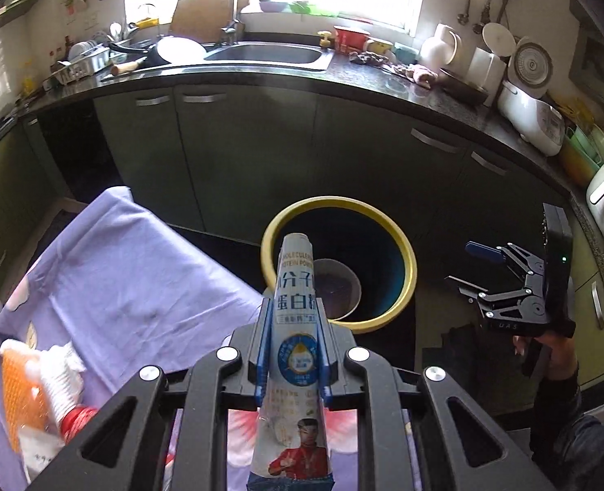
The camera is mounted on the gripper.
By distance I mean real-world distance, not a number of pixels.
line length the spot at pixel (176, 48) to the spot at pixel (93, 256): 33.2 inches
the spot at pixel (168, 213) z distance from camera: 41.2 inches
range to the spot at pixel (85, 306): 8.5 inches
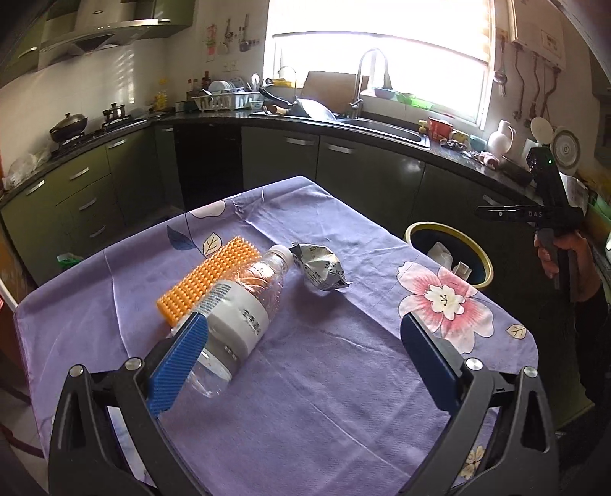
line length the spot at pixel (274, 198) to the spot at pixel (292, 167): 23.9 inches
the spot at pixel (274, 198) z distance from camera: 17.2 inches
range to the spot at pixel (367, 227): 16.1 inches
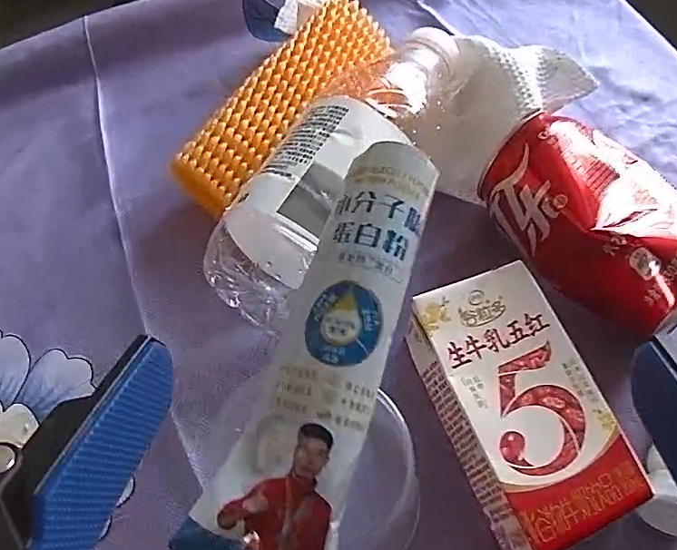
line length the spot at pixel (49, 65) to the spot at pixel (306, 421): 12.9 inches
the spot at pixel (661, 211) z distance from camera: 8.4 inches
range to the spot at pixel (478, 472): 7.8 inches
